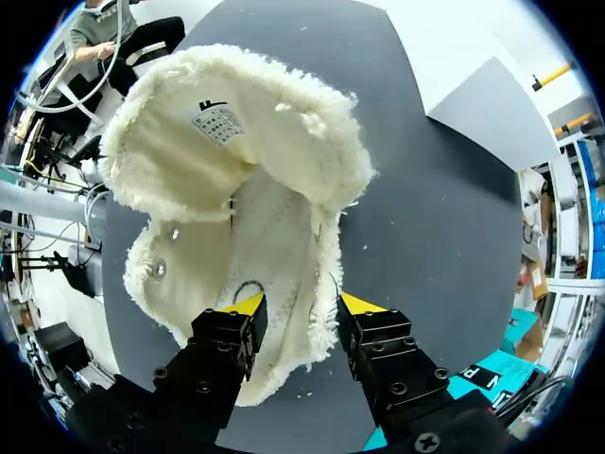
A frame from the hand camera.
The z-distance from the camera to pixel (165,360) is 143 mm.
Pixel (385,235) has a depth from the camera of 177 mm.
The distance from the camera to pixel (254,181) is 169 mm.
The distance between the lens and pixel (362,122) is 186 mm.
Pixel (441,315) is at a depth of 178 mm.
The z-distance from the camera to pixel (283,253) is 165 mm.
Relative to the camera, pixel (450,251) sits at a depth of 185 mm.
